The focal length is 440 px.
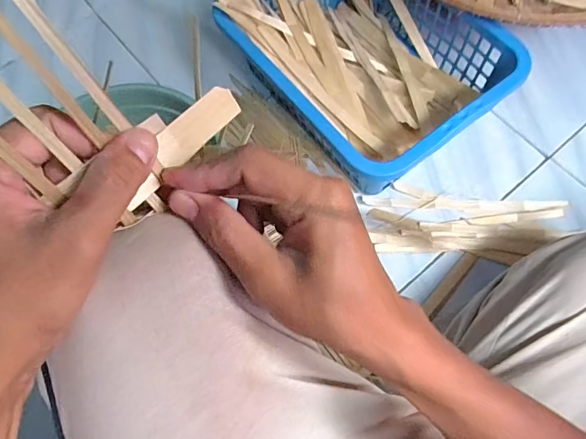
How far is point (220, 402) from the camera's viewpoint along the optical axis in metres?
0.234

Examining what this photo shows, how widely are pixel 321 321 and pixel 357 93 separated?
53.4cm

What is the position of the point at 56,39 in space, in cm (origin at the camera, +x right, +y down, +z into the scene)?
(-10.3, -7.9, 19.6)

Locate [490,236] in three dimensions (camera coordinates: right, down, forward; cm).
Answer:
(29.7, 2.5, 64.7)

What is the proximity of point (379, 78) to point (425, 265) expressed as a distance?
0.962 ft

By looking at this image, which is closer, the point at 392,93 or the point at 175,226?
the point at 175,226

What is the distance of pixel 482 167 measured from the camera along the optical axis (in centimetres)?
70.3

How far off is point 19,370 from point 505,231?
0.629 m

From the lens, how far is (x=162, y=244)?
22.3 centimetres

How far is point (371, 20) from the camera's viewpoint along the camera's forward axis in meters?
0.762

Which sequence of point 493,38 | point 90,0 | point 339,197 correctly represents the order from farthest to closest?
point 90,0 → point 493,38 → point 339,197

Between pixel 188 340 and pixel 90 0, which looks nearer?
pixel 188 340

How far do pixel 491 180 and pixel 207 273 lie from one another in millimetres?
596

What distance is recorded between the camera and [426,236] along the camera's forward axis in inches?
26.03

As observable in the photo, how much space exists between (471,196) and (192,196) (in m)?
0.569

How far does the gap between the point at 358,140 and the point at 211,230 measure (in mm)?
461

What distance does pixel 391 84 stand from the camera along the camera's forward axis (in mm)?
671

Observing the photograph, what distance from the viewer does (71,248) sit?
18.3 cm

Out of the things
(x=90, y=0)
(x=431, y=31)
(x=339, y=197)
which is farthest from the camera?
(x=90, y=0)

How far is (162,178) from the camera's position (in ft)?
0.753

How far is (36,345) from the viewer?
0.614 feet

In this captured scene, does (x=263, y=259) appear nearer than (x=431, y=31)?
Yes

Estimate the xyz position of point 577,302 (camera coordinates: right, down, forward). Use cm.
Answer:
(32.5, 9.5, 48.7)
